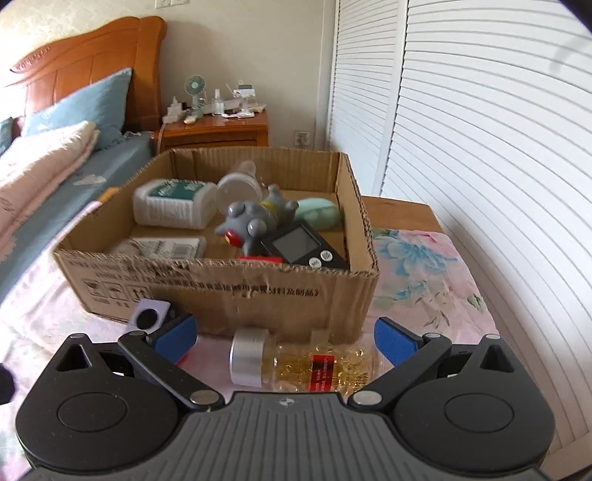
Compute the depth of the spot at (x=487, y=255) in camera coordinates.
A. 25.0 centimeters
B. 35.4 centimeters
B
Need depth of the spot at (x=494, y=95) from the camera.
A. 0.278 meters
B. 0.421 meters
A
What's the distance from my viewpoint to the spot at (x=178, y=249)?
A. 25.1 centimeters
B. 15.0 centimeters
A
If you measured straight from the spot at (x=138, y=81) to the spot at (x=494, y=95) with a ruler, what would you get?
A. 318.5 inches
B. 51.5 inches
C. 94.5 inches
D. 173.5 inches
B
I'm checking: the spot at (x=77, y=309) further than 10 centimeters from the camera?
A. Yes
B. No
A
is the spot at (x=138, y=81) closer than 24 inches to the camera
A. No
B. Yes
A
